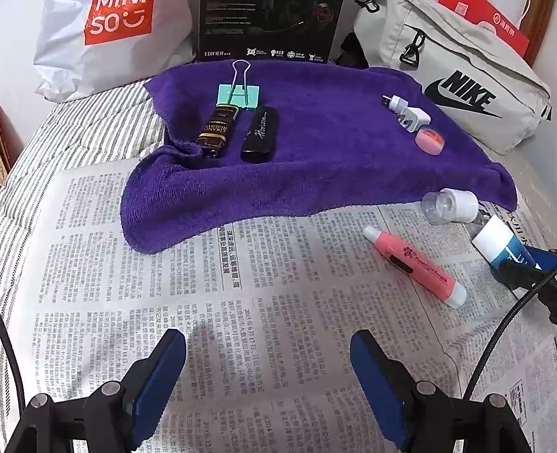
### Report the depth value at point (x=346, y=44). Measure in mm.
438 mm

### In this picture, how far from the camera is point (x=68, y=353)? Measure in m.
0.102 m

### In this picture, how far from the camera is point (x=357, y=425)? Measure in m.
0.102 m

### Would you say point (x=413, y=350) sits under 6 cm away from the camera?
No

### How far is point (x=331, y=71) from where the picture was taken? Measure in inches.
12.1 in

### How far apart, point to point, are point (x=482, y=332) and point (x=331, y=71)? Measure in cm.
33.0 cm

